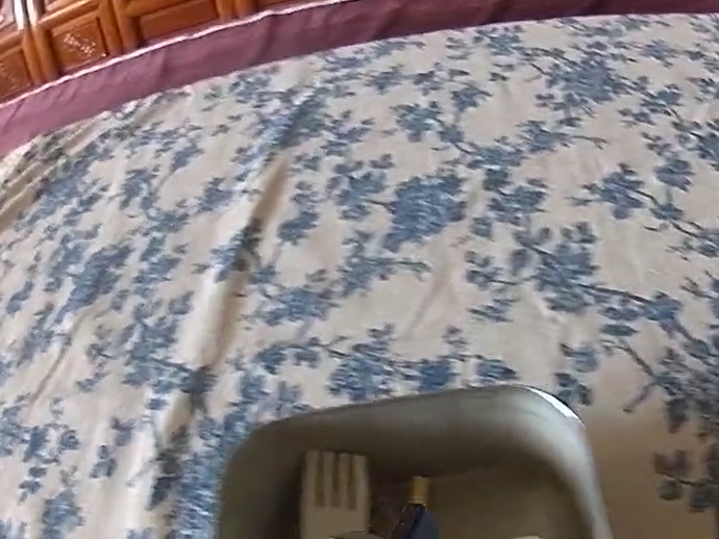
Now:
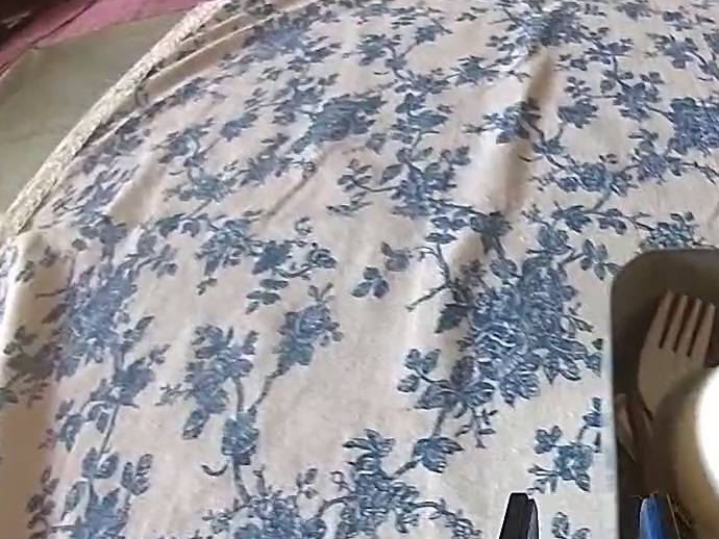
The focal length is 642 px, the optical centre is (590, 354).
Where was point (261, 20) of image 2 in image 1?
[49, 168]
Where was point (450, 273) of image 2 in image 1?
[161, 443]
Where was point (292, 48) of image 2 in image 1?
[70, 198]
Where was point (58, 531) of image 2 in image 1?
out of view
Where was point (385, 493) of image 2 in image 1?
out of view
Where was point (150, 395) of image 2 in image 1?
out of view
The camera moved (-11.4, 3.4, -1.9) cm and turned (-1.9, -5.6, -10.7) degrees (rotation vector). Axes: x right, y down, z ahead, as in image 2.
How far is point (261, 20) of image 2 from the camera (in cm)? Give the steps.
Match in image 1: (49, 168)
Lens distortion: too large to triangulate
Estimated depth ~ 47.3 cm
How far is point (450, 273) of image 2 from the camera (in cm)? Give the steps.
Match in image 1: (161, 443)
Lens distortion: too large to triangulate
Estimated depth ~ 28.7 cm
